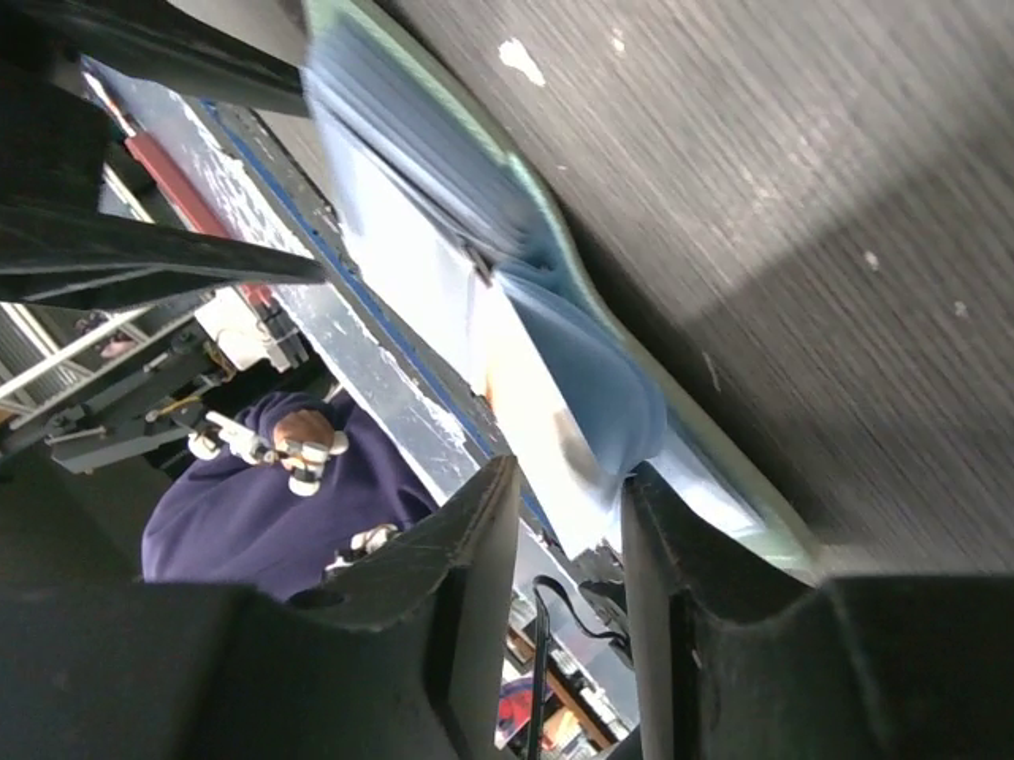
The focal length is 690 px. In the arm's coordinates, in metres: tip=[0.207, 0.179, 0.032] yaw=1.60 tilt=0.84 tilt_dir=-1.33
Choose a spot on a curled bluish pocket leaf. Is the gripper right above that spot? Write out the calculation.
Curled bluish pocket leaf: pixel (598, 382)
Going straight down, the gripper lands at: (565, 471)
Error right in the picture ≈ 0.000 m
Error up in the picture ≈ 0.027 m
Picture right, in the arm's axes = (cos(yaw), sin(yaw)) = (cos(1.60), sin(1.60)) = (-0.029, 1.000)
Picture up, in the arm's axes = (-sin(yaw), cos(yaw)) = (-1.000, -0.029)
Move = error right × picture right + error up × picture up = 0.000 × (-0.029, 1.000) + 0.027 × (-1.000, -0.029) = (-0.027, -0.001) m
New position = tip + move = (0.207, 0.179) + (-0.027, -0.001) = (0.180, 0.178) m
Distance to move = √((-0.027)² + (-0.001)²) = 0.027 m
Lined up (within 0.02 m)? 0.027 ≥ 0.02, so no
